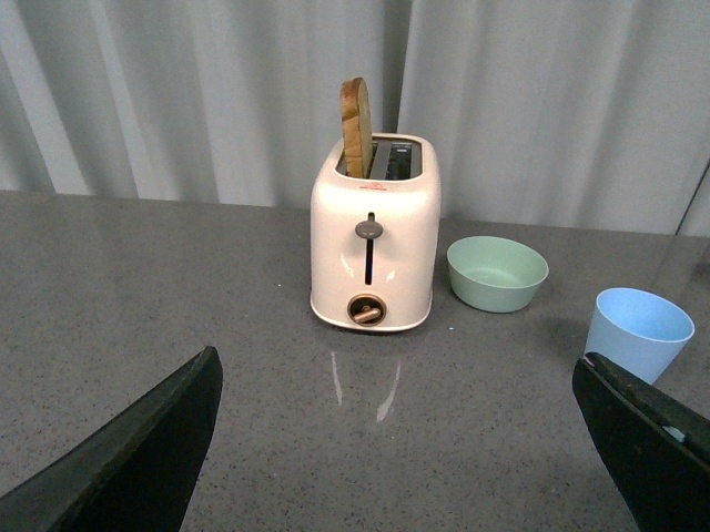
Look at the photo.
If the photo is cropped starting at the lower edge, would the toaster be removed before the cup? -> No
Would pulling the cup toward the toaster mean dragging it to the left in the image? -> Yes
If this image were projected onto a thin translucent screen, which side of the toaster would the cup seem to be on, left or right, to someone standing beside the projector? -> Right
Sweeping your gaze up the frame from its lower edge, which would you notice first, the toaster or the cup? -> The cup
